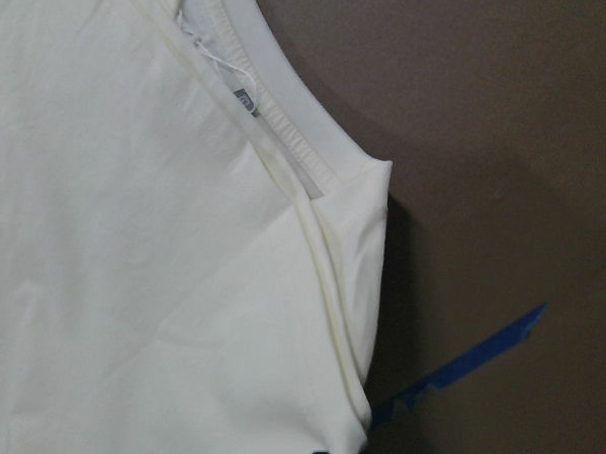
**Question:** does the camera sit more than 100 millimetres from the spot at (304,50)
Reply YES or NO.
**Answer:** YES

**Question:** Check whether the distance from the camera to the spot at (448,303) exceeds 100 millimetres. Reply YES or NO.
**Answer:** YES

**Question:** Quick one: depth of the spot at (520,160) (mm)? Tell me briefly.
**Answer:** I'd say 207 millimetres.

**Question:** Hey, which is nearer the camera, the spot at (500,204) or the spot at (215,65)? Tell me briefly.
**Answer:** The spot at (500,204) is closest.

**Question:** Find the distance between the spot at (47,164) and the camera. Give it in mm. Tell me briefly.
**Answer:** Roughly 291 millimetres from the viewpoint.

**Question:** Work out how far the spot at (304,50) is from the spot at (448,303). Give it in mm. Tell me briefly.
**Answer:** Approximately 143 millimetres.

